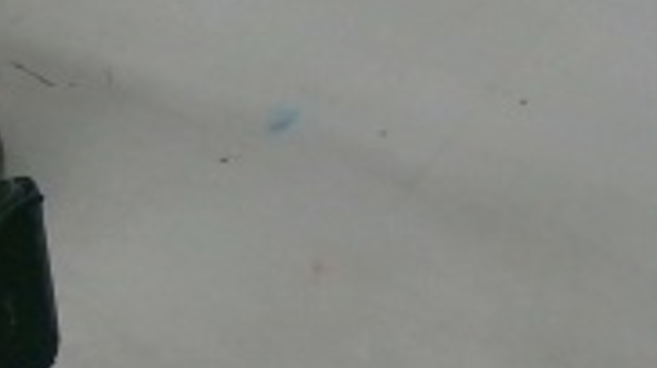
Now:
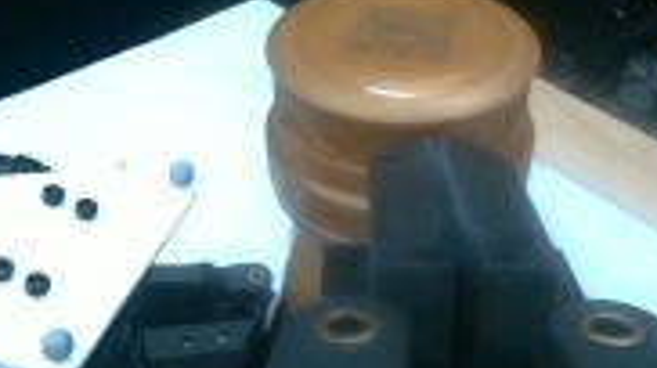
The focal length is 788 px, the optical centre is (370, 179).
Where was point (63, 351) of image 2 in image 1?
out of view
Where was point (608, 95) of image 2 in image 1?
out of view
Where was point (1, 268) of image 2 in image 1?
out of view
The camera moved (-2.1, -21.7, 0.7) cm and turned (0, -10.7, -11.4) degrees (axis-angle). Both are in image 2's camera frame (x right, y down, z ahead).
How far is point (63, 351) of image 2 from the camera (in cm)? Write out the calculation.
Same point in image 1: out of view, so can't triangulate
Estimated depth: about 13.4 cm
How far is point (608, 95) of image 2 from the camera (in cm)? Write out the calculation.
Same point in image 1: out of view, so can't triangulate
Estimated depth: about 170.9 cm
